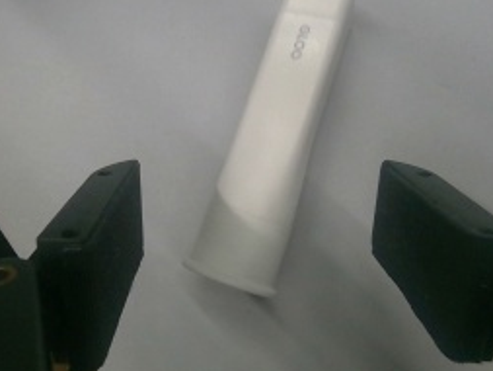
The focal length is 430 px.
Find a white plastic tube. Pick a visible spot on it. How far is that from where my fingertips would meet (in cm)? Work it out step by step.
Where the fingertips would meet: at (248, 188), depth ≈ 11.2 cm
White plastic tube: at (238, 250), depth ≈ 10.7 cm
Forward = object depth − fingertip depth = 10.7 − 11.2 = -0.5 cm
Right of the fingertips ≈ -0.3 cm
Down from the fingertips ≈ 1.5 cm
Straight-line distance = √(forward² + right² + down²) = √((-0.5)² + (-0.3)² + 1.5²) = 1.6 cm
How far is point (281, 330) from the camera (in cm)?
12.2
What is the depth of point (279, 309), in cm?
12.3
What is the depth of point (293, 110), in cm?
11.3
